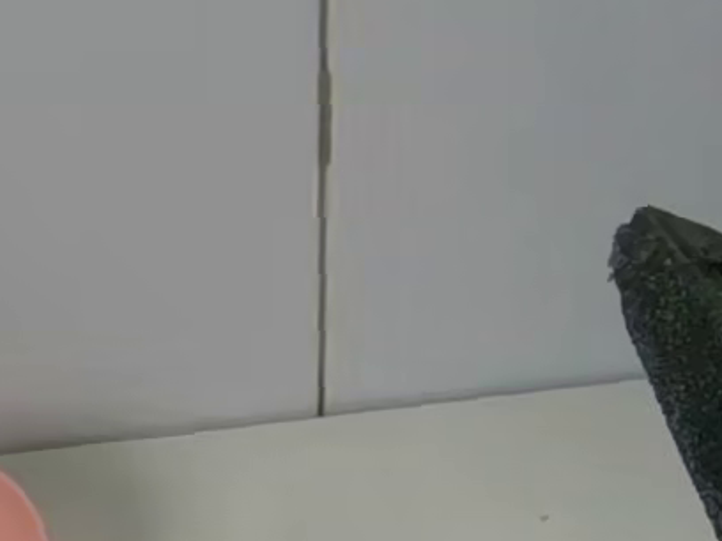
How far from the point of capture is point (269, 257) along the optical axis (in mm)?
550

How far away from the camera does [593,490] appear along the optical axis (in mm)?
582

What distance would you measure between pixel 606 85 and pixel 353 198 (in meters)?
0.12

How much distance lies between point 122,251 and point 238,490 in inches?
5.31

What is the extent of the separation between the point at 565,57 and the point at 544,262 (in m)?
0.11

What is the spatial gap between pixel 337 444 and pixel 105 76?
0.757 feet

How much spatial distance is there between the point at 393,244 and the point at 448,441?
0.357 feet

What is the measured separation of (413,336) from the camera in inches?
23.65

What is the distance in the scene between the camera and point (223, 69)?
1.596ft

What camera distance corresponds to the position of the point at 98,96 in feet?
1.56

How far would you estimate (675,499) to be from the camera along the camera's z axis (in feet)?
1.90

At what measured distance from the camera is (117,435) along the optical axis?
23.35 inches

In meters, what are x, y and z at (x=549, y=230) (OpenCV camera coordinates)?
(0.084, -0.019, 0.582)

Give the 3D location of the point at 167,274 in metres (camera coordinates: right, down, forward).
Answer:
(-0.092, 0.002, 0.539)

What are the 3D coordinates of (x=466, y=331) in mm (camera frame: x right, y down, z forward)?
(49, 31, 607)

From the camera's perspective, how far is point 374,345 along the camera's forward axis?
0.60 metres

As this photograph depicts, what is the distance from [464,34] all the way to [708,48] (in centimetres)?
10.9

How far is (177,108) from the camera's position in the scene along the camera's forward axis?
0.49 metres
